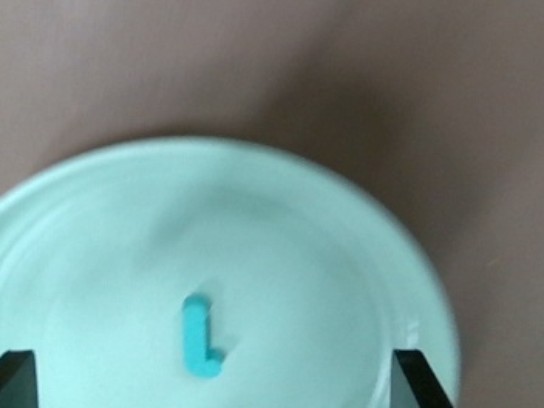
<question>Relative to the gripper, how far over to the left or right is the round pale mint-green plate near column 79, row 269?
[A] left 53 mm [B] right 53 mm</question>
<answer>A</answer>
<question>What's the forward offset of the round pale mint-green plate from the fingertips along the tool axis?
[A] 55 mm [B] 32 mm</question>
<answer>A</answer>
